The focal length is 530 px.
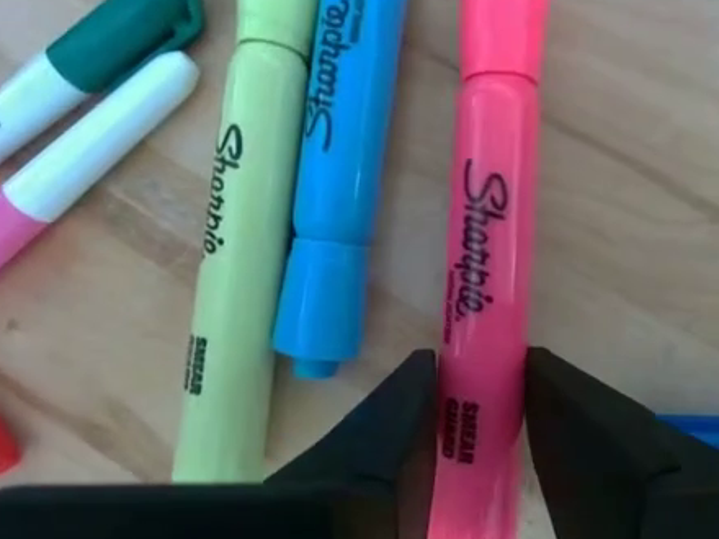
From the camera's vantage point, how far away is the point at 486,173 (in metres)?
0.094

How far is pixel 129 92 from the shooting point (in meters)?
0.123

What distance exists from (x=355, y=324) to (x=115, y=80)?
0.080 m

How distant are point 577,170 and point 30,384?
0.140 meters

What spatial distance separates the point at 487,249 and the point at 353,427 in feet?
0.133

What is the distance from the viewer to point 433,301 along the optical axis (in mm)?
114

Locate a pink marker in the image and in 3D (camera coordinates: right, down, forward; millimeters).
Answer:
[489, 221], at (23, -9, 93)

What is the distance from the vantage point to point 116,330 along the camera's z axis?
0.441 ft

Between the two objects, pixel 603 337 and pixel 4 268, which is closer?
pixel 603 337

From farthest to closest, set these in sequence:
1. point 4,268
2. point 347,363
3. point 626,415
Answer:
point 4,268, point 347,363, point 626,415

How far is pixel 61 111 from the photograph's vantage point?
130 millimetres

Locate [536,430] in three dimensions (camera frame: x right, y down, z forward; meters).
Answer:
(0.032, 0.029, 0.091)

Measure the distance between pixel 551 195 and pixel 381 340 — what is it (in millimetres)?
48

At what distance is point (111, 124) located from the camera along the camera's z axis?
0.407 ft

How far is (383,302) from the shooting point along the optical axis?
0.117m

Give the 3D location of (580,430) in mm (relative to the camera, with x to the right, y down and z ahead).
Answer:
(31, 23, 71)

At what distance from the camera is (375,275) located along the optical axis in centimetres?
11.8

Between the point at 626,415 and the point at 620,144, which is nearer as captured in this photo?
the point at 626,415
